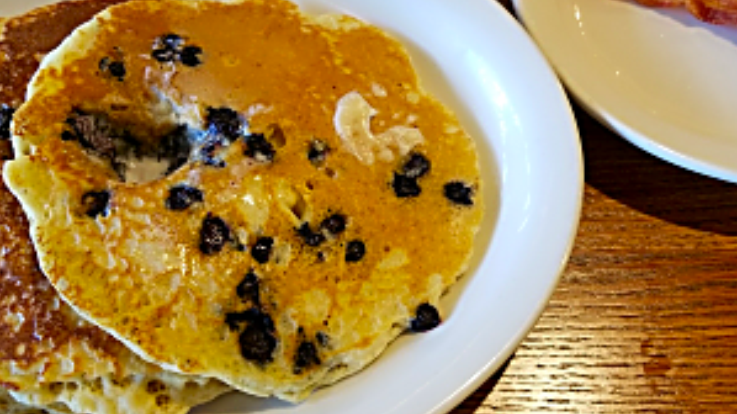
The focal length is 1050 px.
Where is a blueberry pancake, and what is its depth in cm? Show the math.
Position in the image: (242, 188)
Opposite edges: (16, 119), (469, 257)
Span in the image = sqrt((469 - 16)**2 + (257 - 119)**2) = 474 px
Actual span ~ 14.1 cm
Depth = focal length * actual span / span in the image = 1050 * 14.1 / 474 = 31.2 cm
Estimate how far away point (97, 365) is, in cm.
29.4
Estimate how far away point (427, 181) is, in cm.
32.7
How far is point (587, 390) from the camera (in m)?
0.324
